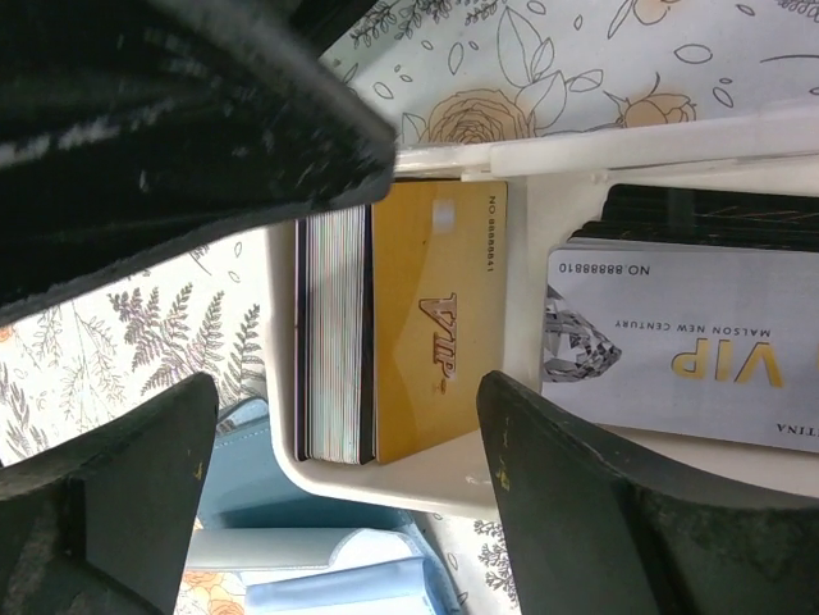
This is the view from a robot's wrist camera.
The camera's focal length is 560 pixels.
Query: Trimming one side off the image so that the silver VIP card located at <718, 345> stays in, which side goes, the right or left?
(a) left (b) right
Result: (a) left
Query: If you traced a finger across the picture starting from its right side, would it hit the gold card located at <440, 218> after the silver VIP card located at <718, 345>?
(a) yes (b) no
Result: (a) yes
